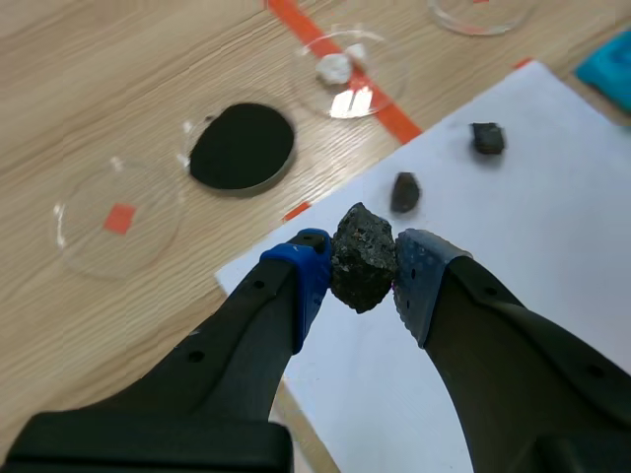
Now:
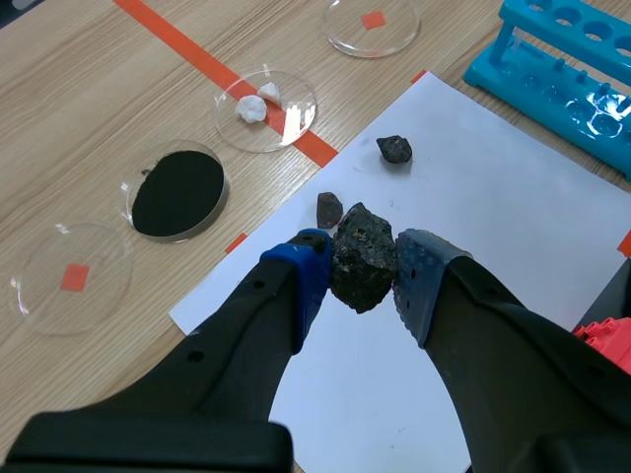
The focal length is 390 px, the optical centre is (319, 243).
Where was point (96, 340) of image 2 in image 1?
[132, 288]
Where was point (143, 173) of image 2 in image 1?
[206, 120]
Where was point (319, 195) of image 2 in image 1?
[400, 174]
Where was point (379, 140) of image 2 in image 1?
[474, 125]
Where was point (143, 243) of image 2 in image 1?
[196, 194]
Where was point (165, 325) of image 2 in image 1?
[208, 286]
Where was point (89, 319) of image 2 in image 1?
[128, 265]
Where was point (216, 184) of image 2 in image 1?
[283, 145]
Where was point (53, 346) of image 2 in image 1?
[87, 286]
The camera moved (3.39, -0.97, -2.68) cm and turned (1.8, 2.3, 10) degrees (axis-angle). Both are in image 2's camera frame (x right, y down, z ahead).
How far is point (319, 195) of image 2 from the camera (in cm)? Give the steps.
Same point in image 1: (400, 174)
Lens distortion: small
Corrected for the turn = (400, 174) rotated by (-1.8, -2.3, -10) degrees = (372, 175)
Disparity in x = 372 - 319 = 53 px
Pixels from centre = 372 - 319 = 53 px
Depth = (focal length × move right - pixels from centre × move ahead) / disparity = (390 × 3.39 - 53 × (-2.68)) / 53 = (1322.1 - (-142.04)) / 53 = 1464.14 / 53 = 27.6 cm
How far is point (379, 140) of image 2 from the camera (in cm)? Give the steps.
Same point in image 1: (474, 125)
Lens distortion: small
Corrected for the turn = (474, 125) rotated by (-1.8, -2.3, -10) degrees = (434, 117)
Disparity in x = 434 - 379 = 55 px
Pixels from centre = 434 - 319 = 115 px
Depth = (focal length × move right - pixels from centre × move ahead) / disparity = (390 × 3.39 - 115 × (-2.68)) / 55 = (1322.1 - (-308.2)) / 55 = 1630.3 / 55 = 29.6 cm
